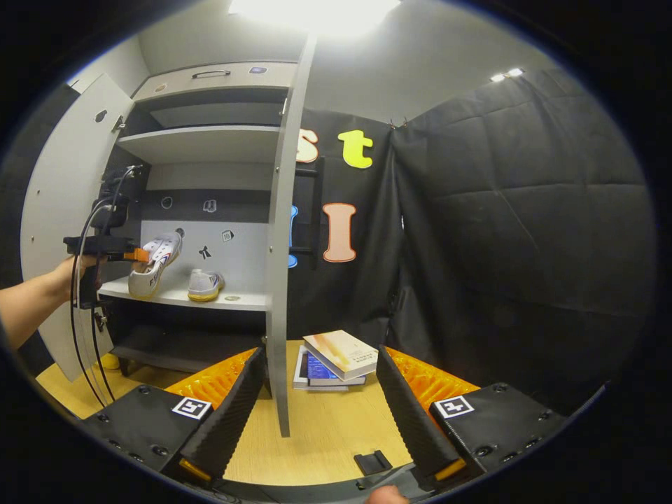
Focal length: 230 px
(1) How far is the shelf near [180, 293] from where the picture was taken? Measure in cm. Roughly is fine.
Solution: The shelf near [180, 293] sits about 44 cm away.
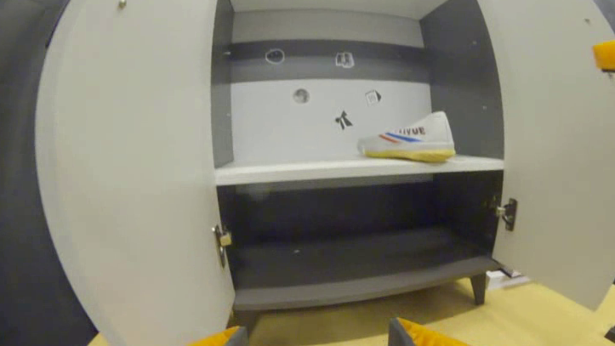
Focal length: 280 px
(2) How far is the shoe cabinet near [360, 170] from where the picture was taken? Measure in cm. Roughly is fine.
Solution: The shoe cabinet near [360, 170] sits about 37 cm away.
